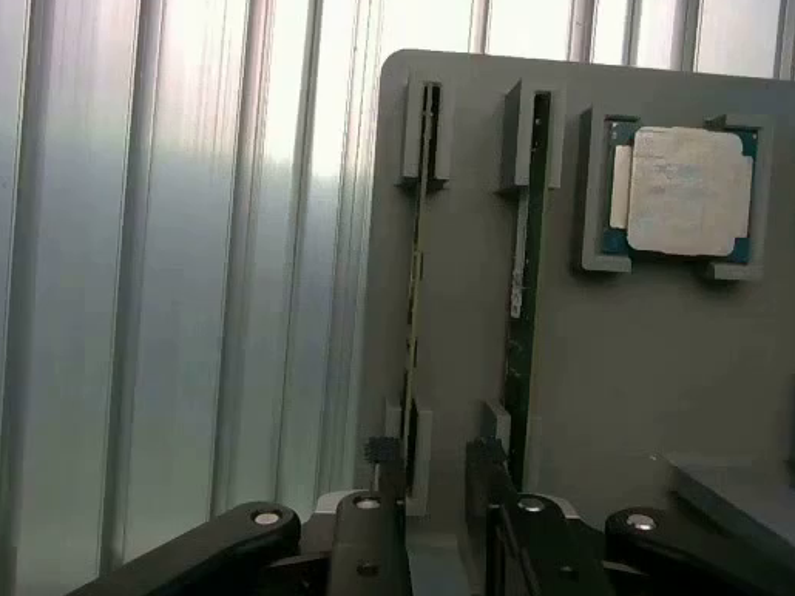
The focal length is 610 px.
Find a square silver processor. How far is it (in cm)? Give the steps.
Pixel: (683, 190)
Edge pixels: (684, 256), (693, 128)
Span in pixels = √((693 - 684)² + (256 - 128)²) = 128 px
Real span ≈ 4.3 cm
Depth = focal length × real span / span in pixels = 610 × 4.3 / 128 = 20.5 cm
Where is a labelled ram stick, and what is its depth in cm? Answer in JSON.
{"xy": [520, 278], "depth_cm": 20.5}
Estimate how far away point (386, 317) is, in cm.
21.6
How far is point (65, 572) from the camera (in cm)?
22.5
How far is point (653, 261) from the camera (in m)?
0.218
